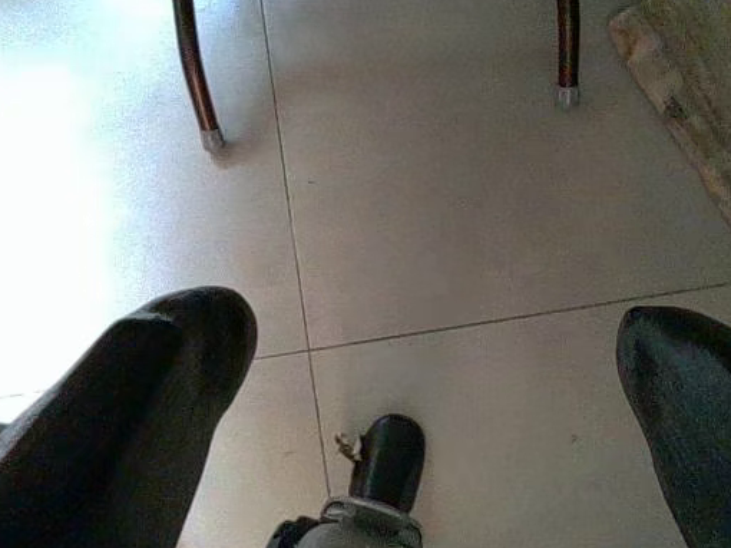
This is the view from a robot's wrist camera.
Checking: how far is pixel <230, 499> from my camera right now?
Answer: around 63.4 cm
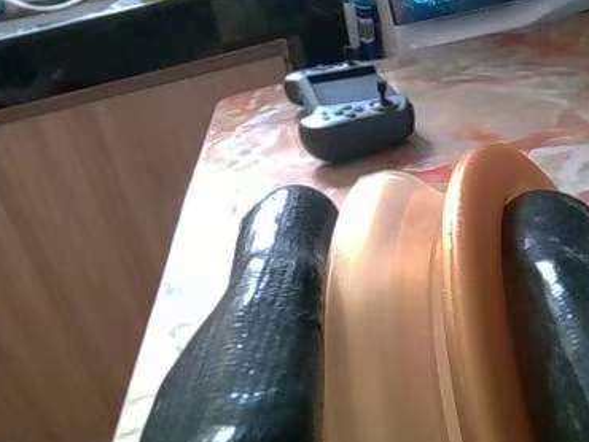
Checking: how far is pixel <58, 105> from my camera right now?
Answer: around 95.1 cm
